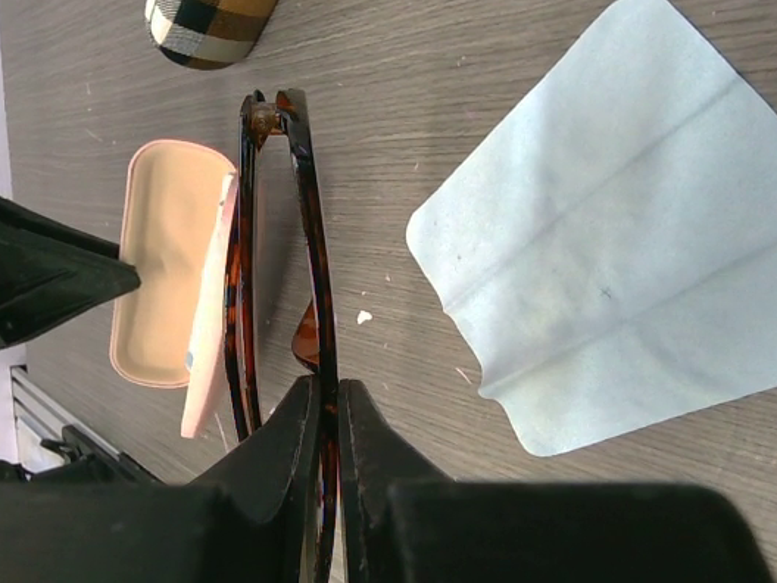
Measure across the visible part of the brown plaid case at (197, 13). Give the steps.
Actual size ≈ 6.5 cm
Edge pixels: (146, 13), (270, 13)
Size in the image = 270 - 146 = 124 px
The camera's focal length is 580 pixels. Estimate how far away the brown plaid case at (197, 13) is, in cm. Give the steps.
Depth = focal length * actual size / size in the image = 580 * 6.5 / 124 = 30.4 cm
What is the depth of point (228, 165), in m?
0.320
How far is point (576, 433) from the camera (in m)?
0.228
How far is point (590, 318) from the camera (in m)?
0.219
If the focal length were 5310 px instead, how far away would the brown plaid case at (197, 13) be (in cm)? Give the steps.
Depth = focal length * actual size / size in the image = 5310 * 6.5 / 124 = 278.3 cm
